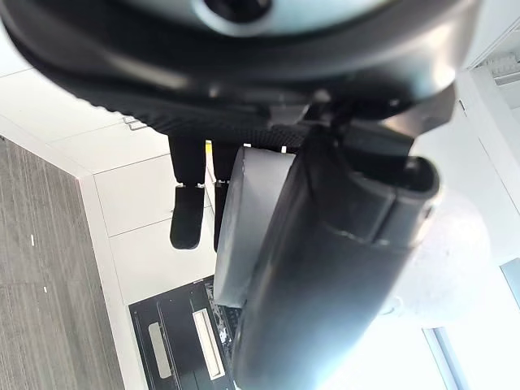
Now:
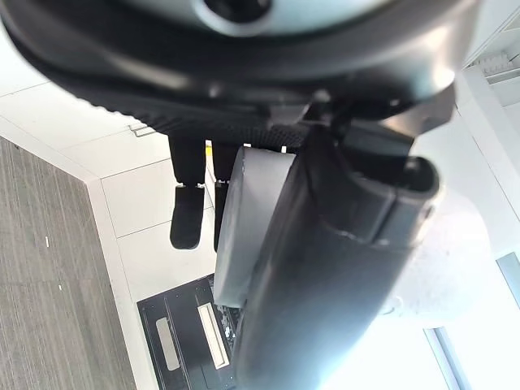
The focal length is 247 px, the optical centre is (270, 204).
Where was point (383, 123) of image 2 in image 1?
on the gripper
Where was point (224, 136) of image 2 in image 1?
on the gripper
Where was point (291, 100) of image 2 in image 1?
on the gripper
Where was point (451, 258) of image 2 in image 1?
moved
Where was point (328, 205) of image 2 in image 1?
on the gripper
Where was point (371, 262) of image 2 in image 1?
on the gripper
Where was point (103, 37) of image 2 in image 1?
on the gripper
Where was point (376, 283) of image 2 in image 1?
on the gripper
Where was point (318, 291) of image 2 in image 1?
on the gripper
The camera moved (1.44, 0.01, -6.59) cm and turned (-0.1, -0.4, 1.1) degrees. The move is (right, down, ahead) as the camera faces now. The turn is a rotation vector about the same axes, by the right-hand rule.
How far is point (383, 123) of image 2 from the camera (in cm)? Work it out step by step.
Same point in image 1: it moves with the camera, so can't triangulate
Estimated depth ≈ 5.3 cm
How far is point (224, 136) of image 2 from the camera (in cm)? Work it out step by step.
Same point in image 1: it moves with the camera, so can't triangulate
Estimated depth ≈ 9.3 cm
